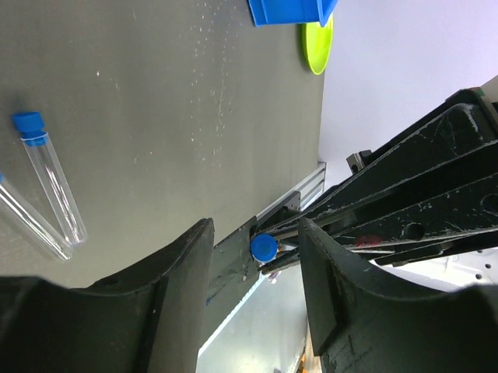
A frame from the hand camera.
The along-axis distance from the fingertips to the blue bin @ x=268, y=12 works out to 29.1 cm.
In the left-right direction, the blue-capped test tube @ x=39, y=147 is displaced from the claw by 12.4 cm left.
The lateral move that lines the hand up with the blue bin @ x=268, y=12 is 1.4 cm right.
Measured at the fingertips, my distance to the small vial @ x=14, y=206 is 13.5 cm.
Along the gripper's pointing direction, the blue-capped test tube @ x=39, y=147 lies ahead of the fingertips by 4.6 cm.
